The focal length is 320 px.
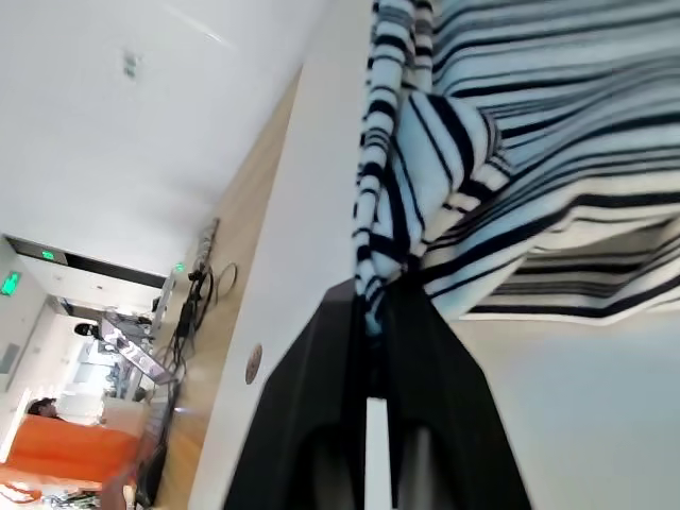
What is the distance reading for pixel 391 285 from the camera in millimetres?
75

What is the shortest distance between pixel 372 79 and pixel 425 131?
2.1 centimetres

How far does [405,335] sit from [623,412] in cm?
11.2

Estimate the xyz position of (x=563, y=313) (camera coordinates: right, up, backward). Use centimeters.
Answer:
(9.4, -1.8, -14.2)

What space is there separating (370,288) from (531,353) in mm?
113

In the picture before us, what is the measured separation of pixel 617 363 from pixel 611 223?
57mm

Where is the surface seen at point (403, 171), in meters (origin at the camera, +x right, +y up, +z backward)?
(0.013, 0.025, -0.079)

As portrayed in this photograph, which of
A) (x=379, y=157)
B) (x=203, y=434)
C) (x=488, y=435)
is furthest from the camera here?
(x=203, y=434)

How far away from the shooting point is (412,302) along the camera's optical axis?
0.231ft

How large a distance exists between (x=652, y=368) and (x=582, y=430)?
0.035m

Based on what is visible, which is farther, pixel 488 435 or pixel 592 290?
pixel 592 290

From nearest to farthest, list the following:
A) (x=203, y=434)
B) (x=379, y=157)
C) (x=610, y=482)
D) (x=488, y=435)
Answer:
(x=488, y=435)
(x=379, y=157)
(x=610, y=482)
(x=203, y=434)

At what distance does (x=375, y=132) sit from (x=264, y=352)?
0.369 metres

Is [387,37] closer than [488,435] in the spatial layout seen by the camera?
No

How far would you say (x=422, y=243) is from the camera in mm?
80

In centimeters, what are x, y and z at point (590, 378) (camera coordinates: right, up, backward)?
(9.6, -4.3, -12.9)

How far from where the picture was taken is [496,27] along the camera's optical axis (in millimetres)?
194

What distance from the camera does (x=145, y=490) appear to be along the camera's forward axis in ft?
1.941

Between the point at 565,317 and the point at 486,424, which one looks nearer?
the point at 486,424

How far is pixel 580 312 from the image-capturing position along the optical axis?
0.453 feet

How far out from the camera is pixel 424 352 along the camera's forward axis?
0.062 metres

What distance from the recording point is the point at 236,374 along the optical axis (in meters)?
0.456

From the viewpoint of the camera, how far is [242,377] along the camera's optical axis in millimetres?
434
